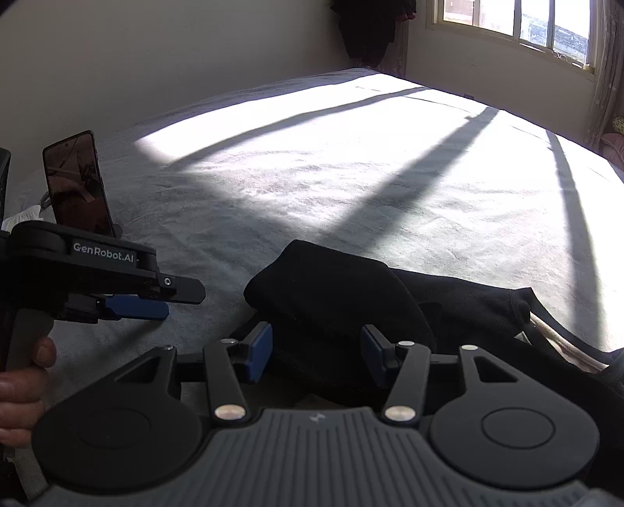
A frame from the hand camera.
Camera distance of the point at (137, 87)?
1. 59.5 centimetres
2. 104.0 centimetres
2
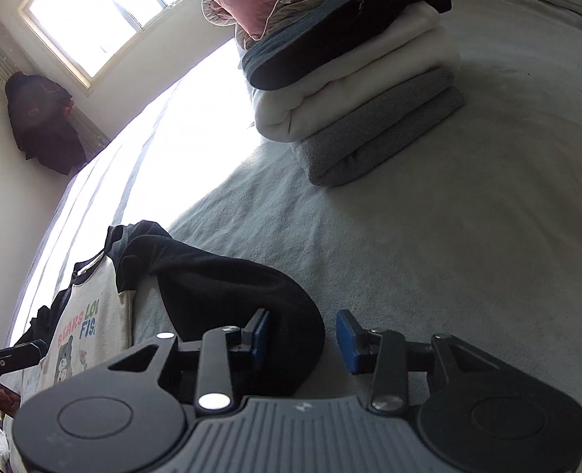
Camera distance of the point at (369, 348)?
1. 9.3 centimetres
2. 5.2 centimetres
1
